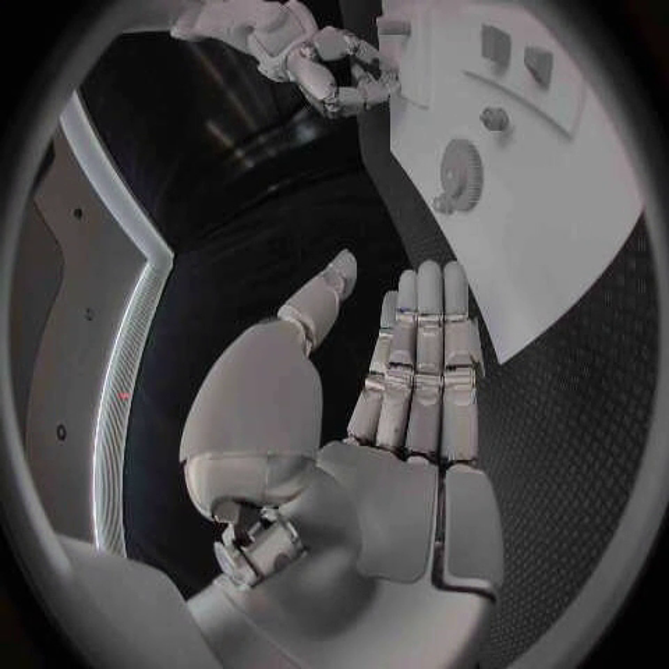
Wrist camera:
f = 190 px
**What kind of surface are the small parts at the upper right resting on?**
A flat white surface

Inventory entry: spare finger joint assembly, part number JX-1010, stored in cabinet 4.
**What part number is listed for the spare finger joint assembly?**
JX-1010

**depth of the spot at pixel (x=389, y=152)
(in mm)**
318 mm.

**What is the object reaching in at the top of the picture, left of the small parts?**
It is another robotic hand with jointed fingers.

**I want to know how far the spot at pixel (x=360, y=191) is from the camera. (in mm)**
1046 mm.

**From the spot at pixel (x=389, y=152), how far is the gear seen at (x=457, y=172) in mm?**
258 mm.

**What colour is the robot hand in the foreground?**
Light grey

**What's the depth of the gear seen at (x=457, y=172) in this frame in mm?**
133 mm.

